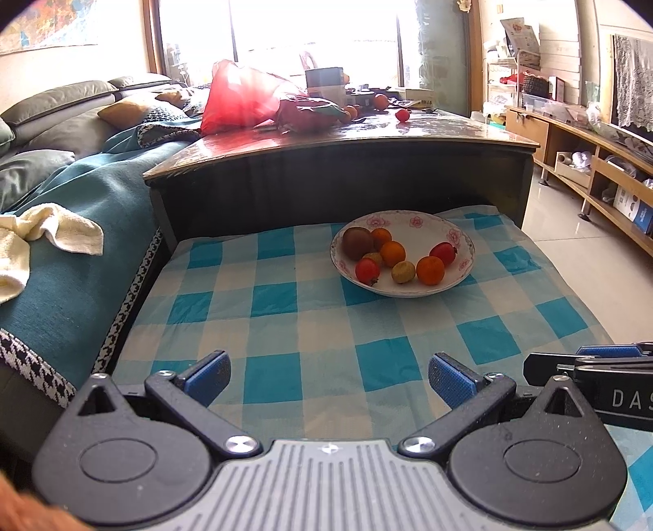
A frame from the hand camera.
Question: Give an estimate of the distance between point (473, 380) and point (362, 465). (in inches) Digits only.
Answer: 2.4

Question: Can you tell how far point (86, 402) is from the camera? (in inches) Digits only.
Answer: 2.4

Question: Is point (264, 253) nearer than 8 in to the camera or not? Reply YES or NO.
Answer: NO

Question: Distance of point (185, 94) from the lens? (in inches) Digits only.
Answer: 57.3

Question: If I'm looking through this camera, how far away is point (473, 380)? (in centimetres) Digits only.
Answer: 9.6

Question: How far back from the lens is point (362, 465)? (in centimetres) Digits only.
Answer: 5.4

